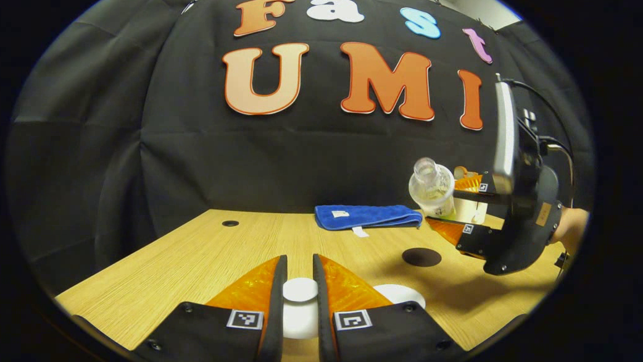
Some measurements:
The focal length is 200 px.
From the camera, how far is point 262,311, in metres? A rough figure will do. 0.07 metres.
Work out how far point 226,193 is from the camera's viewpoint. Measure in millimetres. 677 millimetres.
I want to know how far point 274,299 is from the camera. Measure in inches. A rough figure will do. 3 inches.
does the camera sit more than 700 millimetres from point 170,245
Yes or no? No.
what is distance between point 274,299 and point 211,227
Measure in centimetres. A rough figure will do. 55 centimetres.
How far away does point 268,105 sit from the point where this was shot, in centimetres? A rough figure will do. 62 centimetres.
